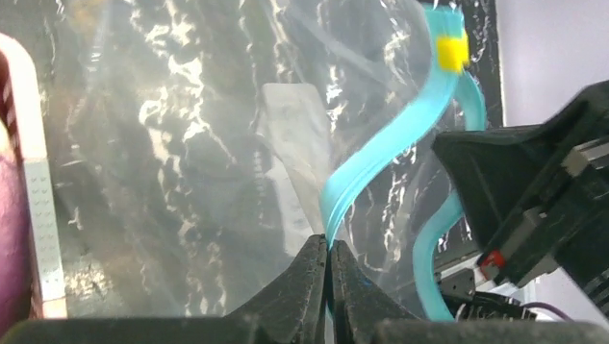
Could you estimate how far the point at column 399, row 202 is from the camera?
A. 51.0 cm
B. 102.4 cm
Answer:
A. 51.0 cm
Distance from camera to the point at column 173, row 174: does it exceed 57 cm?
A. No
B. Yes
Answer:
A. No
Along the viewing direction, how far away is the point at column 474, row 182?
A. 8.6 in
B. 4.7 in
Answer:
A. 8.6 in
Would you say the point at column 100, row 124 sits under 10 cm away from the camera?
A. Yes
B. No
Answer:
B. No
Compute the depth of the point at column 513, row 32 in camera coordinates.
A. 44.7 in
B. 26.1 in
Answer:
B. 26.1 in
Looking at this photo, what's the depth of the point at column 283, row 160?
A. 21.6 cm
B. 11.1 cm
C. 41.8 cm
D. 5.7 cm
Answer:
C. 41.8 cm
